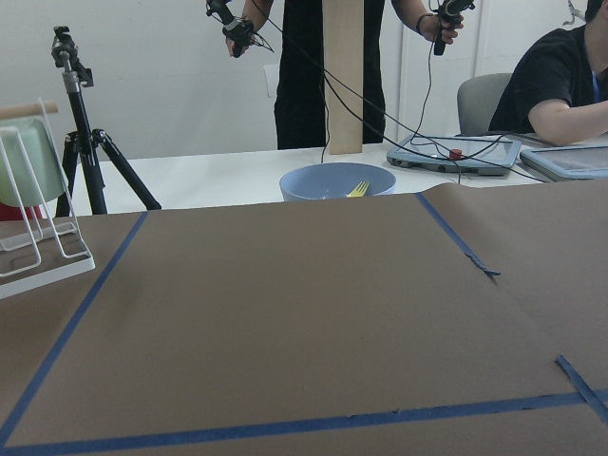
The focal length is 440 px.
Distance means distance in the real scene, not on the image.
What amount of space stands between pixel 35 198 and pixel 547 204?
2.061 feet

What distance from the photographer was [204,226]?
58.2 centimetres

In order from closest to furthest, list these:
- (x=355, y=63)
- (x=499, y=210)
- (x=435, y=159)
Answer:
1. (x=499, y=210)
2. (x=435, y=159)
3. (x=355, y=63)

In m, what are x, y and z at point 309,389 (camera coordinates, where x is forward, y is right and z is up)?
(0.319, 0.003, -0.115)

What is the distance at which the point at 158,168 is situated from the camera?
1173 mm

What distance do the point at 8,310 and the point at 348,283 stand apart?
0.333m

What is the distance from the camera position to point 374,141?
1.336 m

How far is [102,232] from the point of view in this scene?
581 millimetres

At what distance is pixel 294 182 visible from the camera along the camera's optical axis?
2.546 feet

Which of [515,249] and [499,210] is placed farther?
[499,210]

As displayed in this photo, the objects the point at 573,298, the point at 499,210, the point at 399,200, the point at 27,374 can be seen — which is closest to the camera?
the point at 27,374

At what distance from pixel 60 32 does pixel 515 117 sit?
4.104ft

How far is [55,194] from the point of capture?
0.499 meters

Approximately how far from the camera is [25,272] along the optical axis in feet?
1.564

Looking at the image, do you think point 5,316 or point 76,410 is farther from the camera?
point 5,316

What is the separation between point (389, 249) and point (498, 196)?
230 mm

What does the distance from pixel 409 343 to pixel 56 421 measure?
0.873ft

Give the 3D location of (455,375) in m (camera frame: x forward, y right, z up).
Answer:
(0.325, 0.111, -0.107)

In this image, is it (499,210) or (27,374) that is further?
(499,210)

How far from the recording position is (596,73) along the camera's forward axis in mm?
1231

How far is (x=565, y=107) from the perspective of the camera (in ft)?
3.832

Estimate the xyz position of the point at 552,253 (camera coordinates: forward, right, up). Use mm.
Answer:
(478, 269, -24)

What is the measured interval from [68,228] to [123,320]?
23.9 cm
